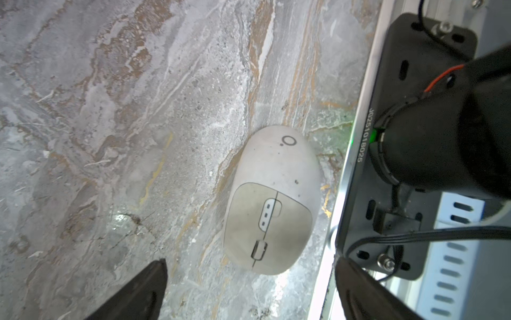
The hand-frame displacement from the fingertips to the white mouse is 1 centimetre right, 2 centimetres up and 3 centimetres forward.
